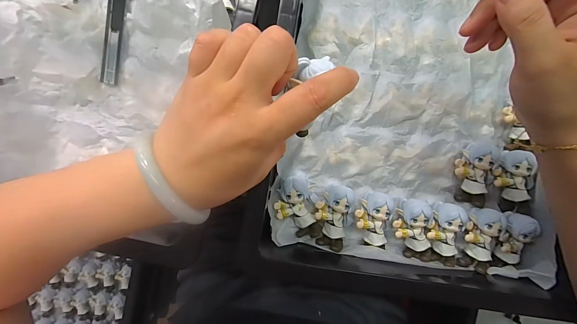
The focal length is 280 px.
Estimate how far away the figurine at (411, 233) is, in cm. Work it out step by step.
Endpoints: (411, 198), (411, 257)
Real size ≈ 6.0 cm
Size in pixels = 257 - 198 = 59 px
Distance = focal length * real size / size in pixels = 280 * 6.0 / 59 = 28.5 cm
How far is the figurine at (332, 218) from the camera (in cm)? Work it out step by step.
Endpoints: (340, 184), (331, 250)
Real size ≈ 6.7 cm
Size in pixels = sqrt((340 - 331)^2 + (250 - 184)^2) = 67 px
Distance = focal length * real size / size in pixels = 280 * 6.7 / 67 = 28.0 cm
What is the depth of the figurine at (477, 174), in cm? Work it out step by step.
Endpoints: (482, 142), (463, 202)
Real size ≈ 6.5 cm
Size in pixels = sqrt((482 - 463)^2 + (202 - 142)^2) = 63 px
Distance = focal length * real size / size in pixels = 280 * 6.5 / 63 = 28.9 cm
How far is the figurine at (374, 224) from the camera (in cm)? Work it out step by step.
Endpoints: (374, 192), (374, 246)
Real size ≈ 5.5 cm
Size in pixels = 246 - 192 = 54 px
Distance = focal length * real size / size in pixels = 280 * 5.5 / 54 = 28.5 cm
